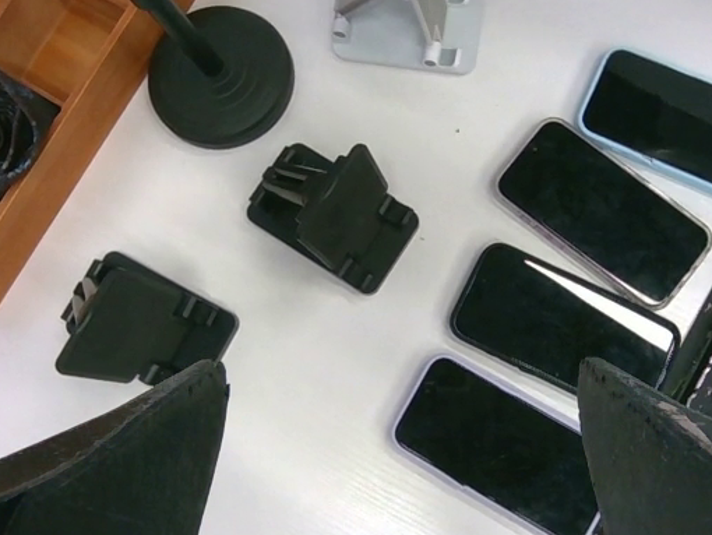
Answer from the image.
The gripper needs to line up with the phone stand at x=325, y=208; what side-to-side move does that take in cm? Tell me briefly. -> Close to 4.4 cm to the left.
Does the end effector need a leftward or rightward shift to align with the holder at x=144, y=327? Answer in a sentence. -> The answer is left.
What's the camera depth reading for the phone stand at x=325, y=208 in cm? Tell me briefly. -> Roughly 35.0 cm from the viewpoint.
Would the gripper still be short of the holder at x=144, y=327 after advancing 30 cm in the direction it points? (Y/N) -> N
